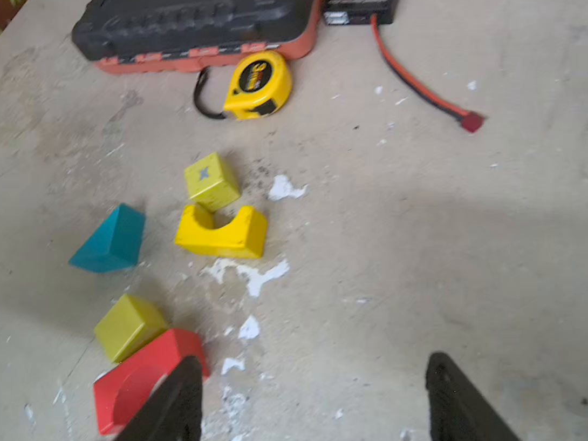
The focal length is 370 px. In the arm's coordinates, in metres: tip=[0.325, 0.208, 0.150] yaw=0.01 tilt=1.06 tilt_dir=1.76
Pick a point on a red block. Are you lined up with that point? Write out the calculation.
Red block: pixel (124, 389)
Spot straight below the gripper: (382, 397)
Offset right in the image ≈ -0.155 m
Offset up in the image ≈ 0.005 m
Image right, in the arm's axes = (cos(yaw), sin(yaw)) = (cos(0.01), sin(0.01)) = (1.000, 0.010)
Image up, in the arm's axes = (-sin(yaw), cos(yaw)) = (-0.010, 1.000)
Move = offset right × image right + offset up × image up = -0.155 × (1.000, 0.010) + 0.005 × (-0.010, 1.000) = (-0.155, 0.003) m
New position = tip + move = (0.325, 0.208) + (-0.155, 0.003) = (0.170, 0.211) m
Distance to move = √((-0.155)² + 0.003²) = 0.155 m
Lined up (within 0.02 m)? 0.155 ≥ 0.02, so no
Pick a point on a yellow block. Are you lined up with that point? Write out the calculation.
Yellow block: pixel (239, 241)
Spot straight below the gripper: (382, 397)
Offset right in the image ≈ -0.082 m
Offset up in the image ≈ 0.085 m
Image right, in the arm's axes = (cos(yaw), sin(yaw)) = (cos(0.01), sin(0.01)) = (1.000, 0.010)
Image up, in the arm's axes = (-sin(yaw), cos(yaw)) = (-0.010, 1.000)
Move = offset right × image right + offset up × image up = -0.082 × (1.000, 0.010) + 0.085 × (-0.010, 1.000) = (-0.083, 0.084) m
New position = tip + move = (0.325, 0.208) + (-0.083, 0.084) = (0.242, 0.292) m
Distance to move = √((-0.083)² + 0.084²) = 0.118 m
Lined up (within 0.02 m)? 0.118 ≥ 0.02, so no
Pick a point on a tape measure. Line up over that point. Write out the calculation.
Tape measure: pixel (260, 83)
Spot straight below the gripper: (382, 397)
Offset right in the image ≈ -0.075 m
Offset up in the image ≈ 0.215 m
Image right, in the arm's axes = (cos(yaw), sin(yaw)) = (cos(0.01), sin(0.01)) = (1.000, 0.010)
Image up, in the arm's axes = (-sin(yaw), cos(yaw)) = (-0.010, 1.000)
Move = offset right × image right + offset up × image up = -0.075 × (1.000, 0.010) + 0.215 × (-0.010, 1.000) = (-0.077, 0.214) m
New position = tip + move = (0.325, 0.208) + (-0.077, 0.214) = (0.248, 0.422) m
Distance to move = √((-0.077)² + 0.214²) = 0.227 m
Already lined up (within 0.02 m)? 0.227 ≥ 0.02, so no
